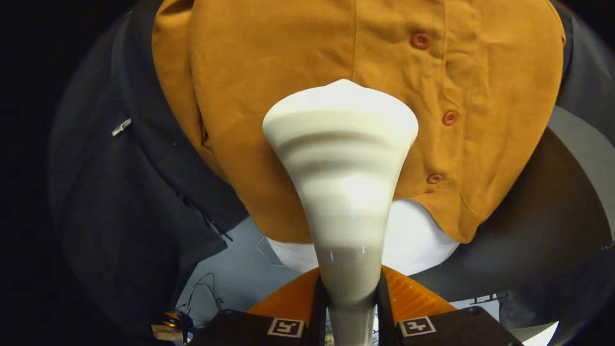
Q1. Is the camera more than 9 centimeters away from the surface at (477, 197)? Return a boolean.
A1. True

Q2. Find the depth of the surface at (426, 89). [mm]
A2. 136 millimeters or so.

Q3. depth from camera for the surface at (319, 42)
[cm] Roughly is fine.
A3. 13 centimeters.

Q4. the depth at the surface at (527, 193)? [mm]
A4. That's 142 millimeters.

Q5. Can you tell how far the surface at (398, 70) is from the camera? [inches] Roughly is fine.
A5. The camera is 5 inches from the surface at (398, 70).

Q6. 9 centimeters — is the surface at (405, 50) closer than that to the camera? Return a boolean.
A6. False

